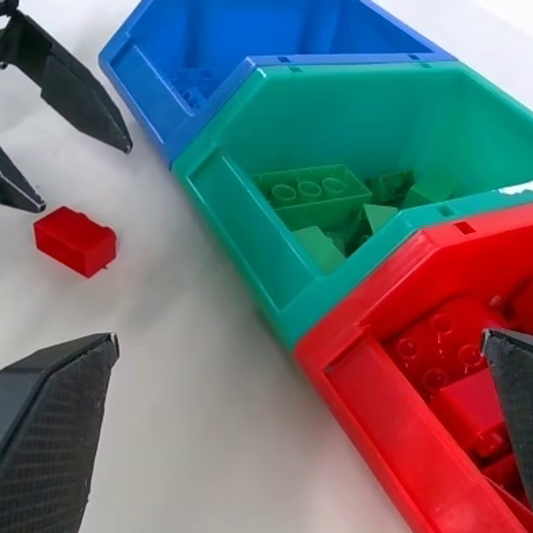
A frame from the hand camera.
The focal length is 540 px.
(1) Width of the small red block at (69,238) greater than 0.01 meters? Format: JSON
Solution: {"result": true}
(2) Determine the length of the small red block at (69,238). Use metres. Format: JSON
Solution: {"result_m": 0.036}
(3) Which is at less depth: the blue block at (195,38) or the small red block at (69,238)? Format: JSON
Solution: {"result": "small red block"}
